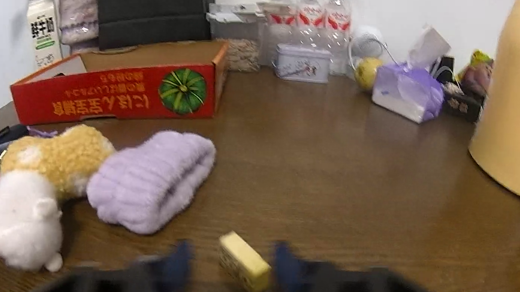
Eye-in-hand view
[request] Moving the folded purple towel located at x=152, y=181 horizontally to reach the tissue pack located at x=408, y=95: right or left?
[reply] right
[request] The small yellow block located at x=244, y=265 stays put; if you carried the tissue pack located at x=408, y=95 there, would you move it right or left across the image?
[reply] left
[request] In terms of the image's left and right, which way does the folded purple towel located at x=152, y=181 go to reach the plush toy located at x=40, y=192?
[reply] left
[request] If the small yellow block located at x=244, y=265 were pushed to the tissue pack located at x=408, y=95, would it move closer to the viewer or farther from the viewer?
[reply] farther
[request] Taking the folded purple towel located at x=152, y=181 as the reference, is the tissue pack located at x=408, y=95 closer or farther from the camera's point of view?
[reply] farther
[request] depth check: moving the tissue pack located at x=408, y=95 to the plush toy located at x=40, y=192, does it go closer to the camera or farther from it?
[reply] closer
